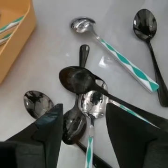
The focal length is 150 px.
What is the distance between the camera and the striped-handled spoon at <93, 103>? Roughly is fine. Say it as you would aloud.
Answer: Twenty-three centimetres.
Do I correct left or right to get aligned with the striped-handled spoon at <93, 103>?
Answer: Right.
